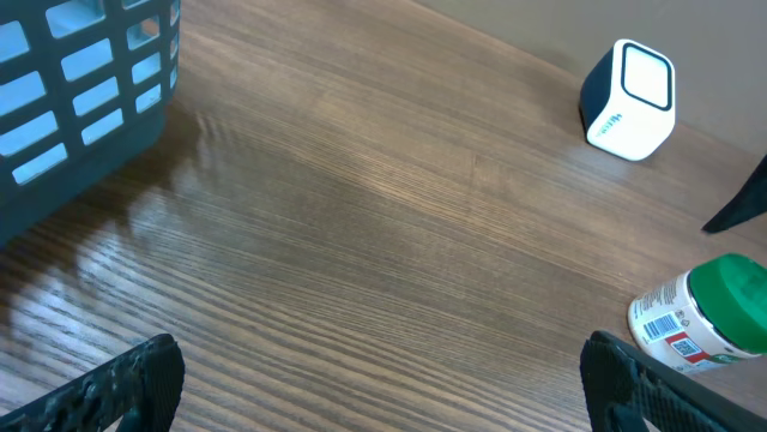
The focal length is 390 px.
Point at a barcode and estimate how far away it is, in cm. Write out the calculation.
Position in the image: (662, 328)
Endpoints: (647, 334), (676, 321)
Size in pixels = √((676 − 647)² + (334 − 321)²) = 32 px
Actual size ≈ 2.3 cm
Depth = focal length × actual size ÷ size in pixels = 390 × 2.3 ÷ 32 = 28.0 cm
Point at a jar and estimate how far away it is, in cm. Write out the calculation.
Position in the image: (696, 319)
Endpoints: (691, 271), (715, 367)
Size in pixels = √((715 − 691)² + (367 − 271)²) = 99 px
Actual size ≈ 7.0 cm
Depth = focal length × actual size ÷ size in pixels = 390 × 7.0 ÷ 99 = 27.6 cm
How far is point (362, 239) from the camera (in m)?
0.289
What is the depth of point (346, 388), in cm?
22.5
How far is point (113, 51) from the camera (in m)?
0.187
